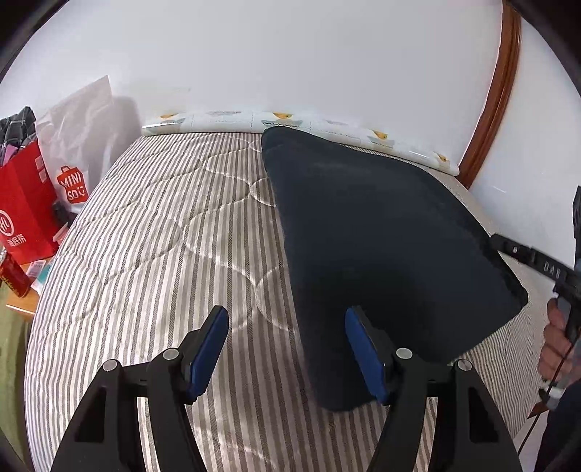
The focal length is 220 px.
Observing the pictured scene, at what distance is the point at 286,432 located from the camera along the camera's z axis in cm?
10.5

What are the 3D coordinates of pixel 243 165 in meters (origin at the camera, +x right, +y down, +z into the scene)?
(-0.063, -0.121, 0.296)

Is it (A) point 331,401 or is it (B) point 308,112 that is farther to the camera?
(B) point 308,112

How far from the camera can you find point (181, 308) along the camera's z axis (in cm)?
14.9

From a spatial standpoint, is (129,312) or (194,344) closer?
(194,344)

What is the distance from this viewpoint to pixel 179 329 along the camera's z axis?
5.47 inches

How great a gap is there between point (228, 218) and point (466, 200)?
54.7cm

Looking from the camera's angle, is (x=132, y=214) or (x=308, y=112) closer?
(x=132, y=214)

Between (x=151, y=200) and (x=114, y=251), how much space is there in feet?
0.26

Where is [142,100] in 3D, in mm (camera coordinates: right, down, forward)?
(-294, -305, 303)

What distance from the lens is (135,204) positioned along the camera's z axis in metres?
0.21

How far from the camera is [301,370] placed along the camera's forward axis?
136mm

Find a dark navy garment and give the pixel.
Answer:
(381, 247)

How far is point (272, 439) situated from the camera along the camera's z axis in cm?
10.1

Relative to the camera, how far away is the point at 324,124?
0.41m

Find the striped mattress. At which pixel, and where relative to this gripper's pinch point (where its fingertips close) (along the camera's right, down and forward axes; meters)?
(163, 236), offset (-0.119, -0.048, 0.060)

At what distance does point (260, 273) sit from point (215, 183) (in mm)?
141

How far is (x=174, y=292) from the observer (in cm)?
15.6

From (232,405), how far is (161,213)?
19.7 centimetres
